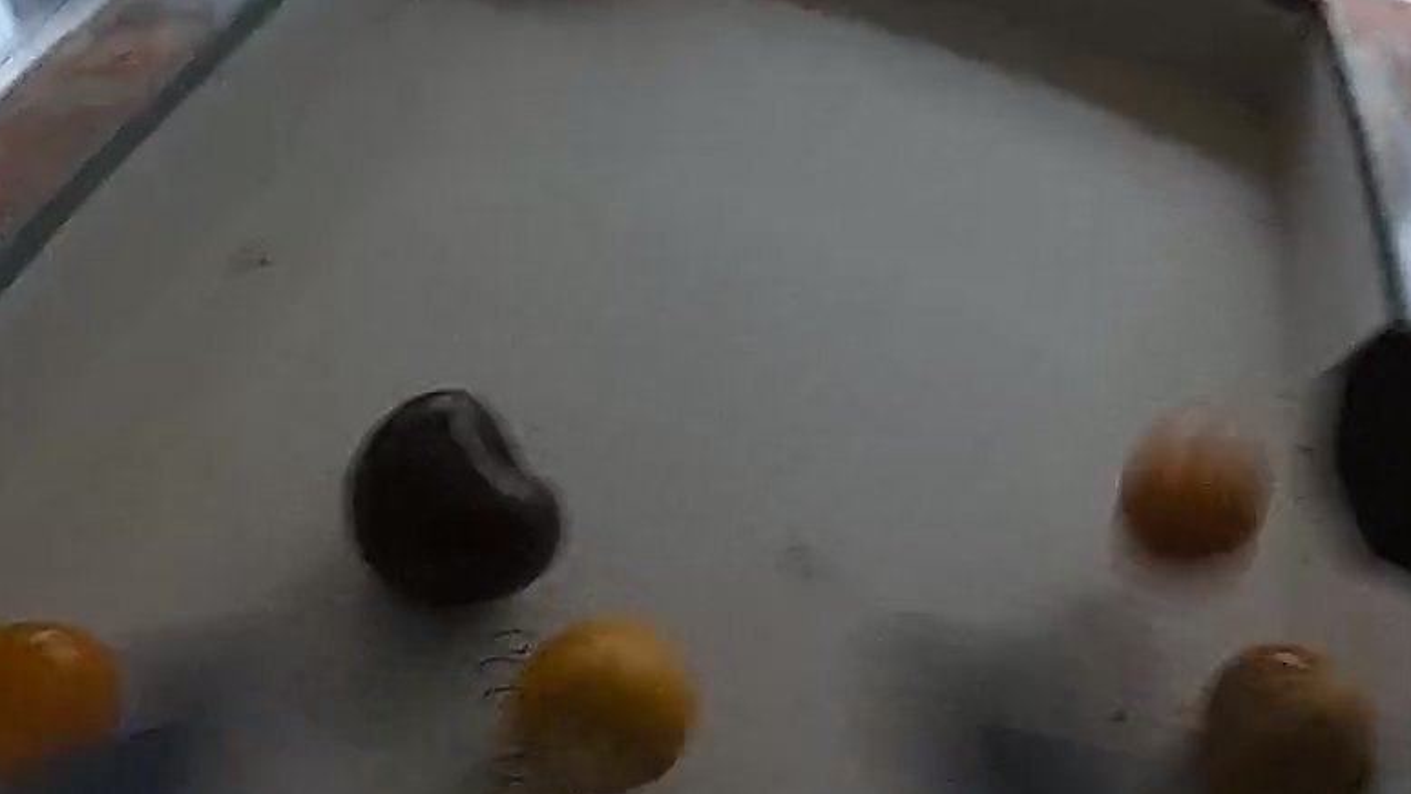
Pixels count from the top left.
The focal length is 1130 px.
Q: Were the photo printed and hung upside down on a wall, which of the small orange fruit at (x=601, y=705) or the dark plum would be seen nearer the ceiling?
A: the small orange fruit
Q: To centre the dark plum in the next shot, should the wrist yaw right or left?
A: left
